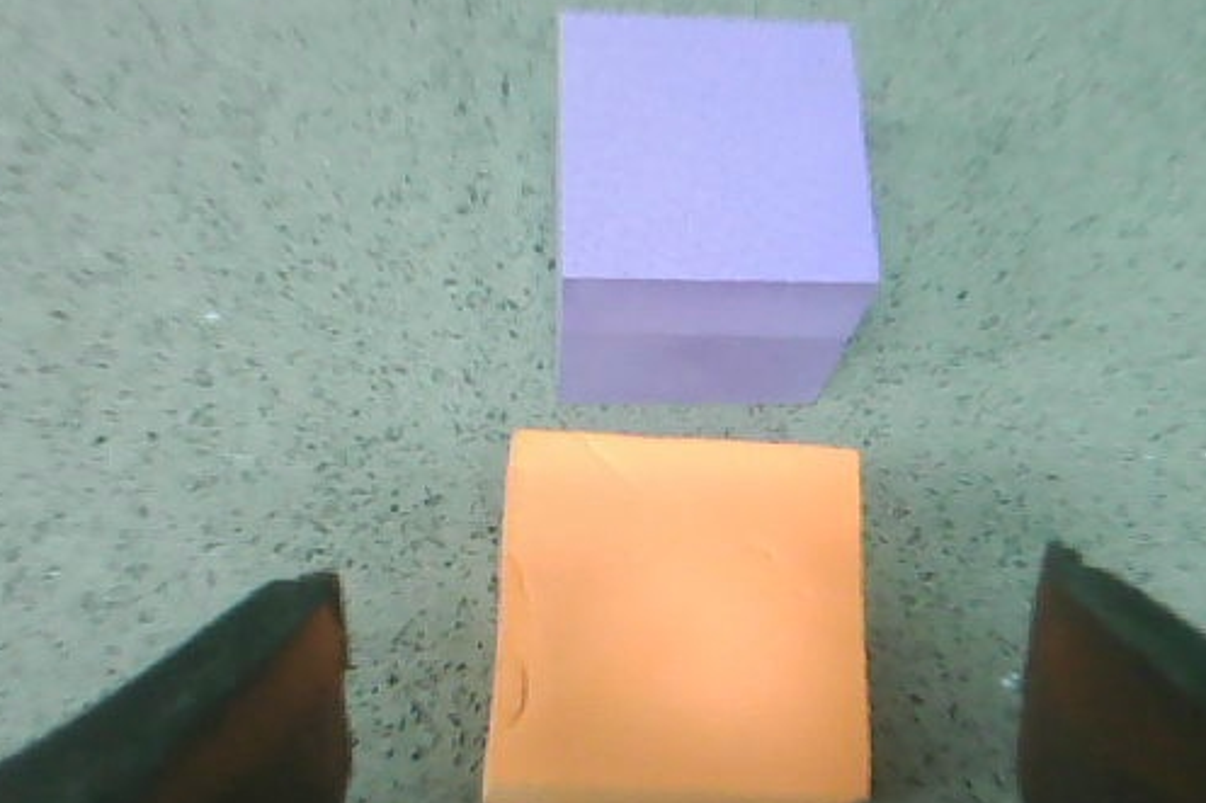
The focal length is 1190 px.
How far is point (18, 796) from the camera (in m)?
0.071
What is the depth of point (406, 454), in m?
0.266
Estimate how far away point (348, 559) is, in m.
0.255
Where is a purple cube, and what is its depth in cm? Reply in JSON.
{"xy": [721, 263], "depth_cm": 22.5}
